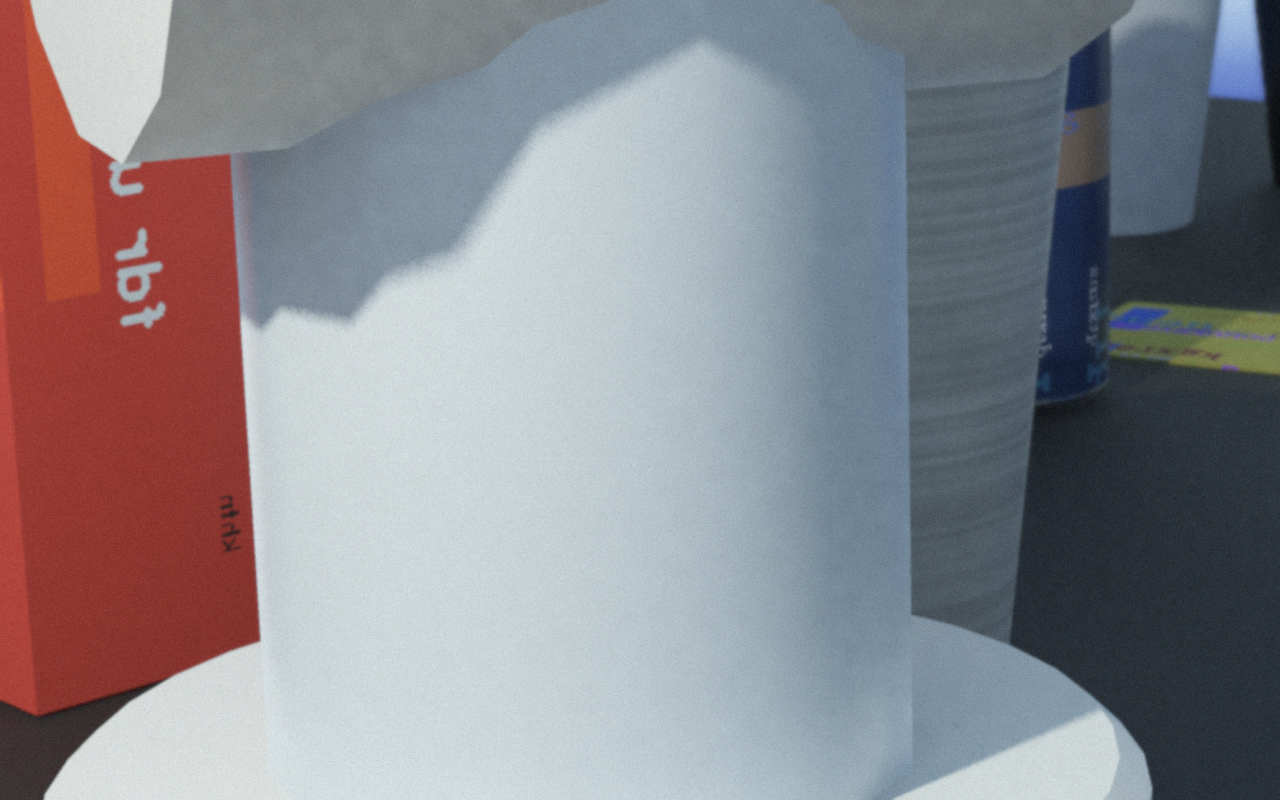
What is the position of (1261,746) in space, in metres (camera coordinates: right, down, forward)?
(0.096, 0.054, 0.504)

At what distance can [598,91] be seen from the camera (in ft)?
1.157

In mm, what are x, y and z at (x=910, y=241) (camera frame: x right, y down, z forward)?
(42, -25, 503)

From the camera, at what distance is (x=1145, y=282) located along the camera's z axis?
0.828 m

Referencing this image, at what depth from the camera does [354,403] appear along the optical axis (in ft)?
1.215

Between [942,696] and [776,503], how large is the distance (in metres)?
0.067

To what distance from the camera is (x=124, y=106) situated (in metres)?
0.358

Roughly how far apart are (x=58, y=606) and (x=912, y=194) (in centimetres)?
15.5

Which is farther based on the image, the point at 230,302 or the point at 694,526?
the point at 230,302

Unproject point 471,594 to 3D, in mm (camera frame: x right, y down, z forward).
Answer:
(-19, 22, 369)

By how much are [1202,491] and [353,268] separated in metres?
0.313

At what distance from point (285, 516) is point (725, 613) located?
55 millimetres

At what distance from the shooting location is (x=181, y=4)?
0.331m

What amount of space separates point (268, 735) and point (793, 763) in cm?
6.9

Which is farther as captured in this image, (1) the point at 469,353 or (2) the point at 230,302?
(2) the point at 230,302

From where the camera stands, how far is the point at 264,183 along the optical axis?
1.232ft

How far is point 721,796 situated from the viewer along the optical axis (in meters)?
0.375

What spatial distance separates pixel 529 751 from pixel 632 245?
0.197 feet

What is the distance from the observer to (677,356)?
361mm

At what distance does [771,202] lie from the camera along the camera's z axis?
1.191 feet
